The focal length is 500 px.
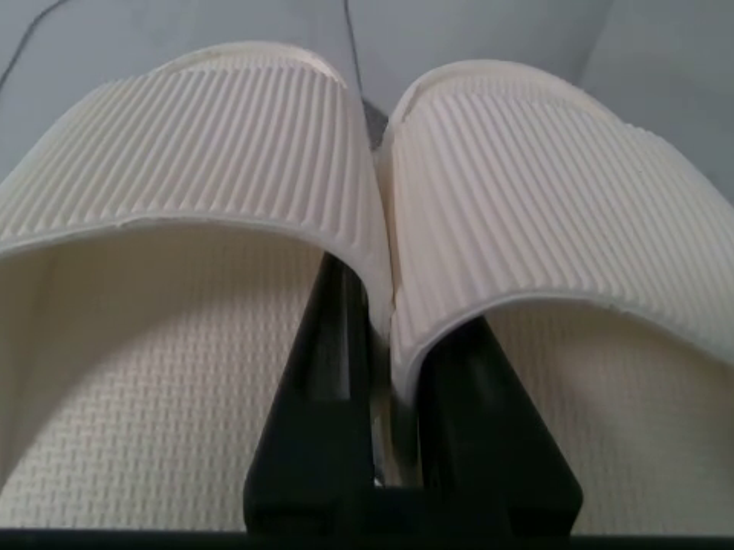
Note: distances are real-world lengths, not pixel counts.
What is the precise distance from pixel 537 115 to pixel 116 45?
929 mm

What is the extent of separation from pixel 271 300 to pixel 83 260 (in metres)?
0.050

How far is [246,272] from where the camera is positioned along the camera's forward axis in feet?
0.446

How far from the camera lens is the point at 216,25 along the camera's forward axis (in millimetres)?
828

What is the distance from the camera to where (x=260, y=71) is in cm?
14.3

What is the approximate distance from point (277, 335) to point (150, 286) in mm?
36

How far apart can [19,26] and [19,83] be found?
13.5 cm

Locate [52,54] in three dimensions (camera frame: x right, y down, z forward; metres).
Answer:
(-0.562, -0.395, 0.867)

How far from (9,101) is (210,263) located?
0.973 metres

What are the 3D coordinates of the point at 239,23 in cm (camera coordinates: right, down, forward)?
(-21.4, -41.9, 82.3)

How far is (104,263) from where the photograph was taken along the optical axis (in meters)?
0.129

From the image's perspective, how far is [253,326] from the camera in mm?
130

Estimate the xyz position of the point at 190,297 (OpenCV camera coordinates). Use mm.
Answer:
(-47, 6, 131)

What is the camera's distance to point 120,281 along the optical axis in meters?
0.129

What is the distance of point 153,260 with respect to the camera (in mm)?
132

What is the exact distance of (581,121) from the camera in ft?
0.454

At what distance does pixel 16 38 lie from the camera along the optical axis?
0.897 m
